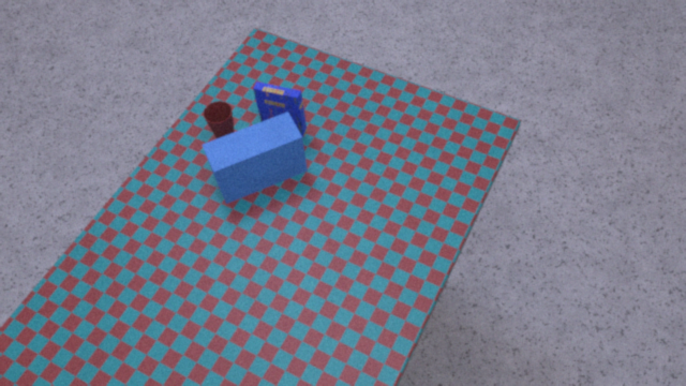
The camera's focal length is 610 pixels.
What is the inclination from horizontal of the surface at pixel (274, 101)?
about 90 deg
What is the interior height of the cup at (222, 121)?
about 7.4 centimeters
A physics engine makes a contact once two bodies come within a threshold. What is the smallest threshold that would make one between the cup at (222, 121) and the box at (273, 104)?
about 4.2 centimeters
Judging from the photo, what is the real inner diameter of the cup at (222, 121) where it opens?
about 4.6 centimeters
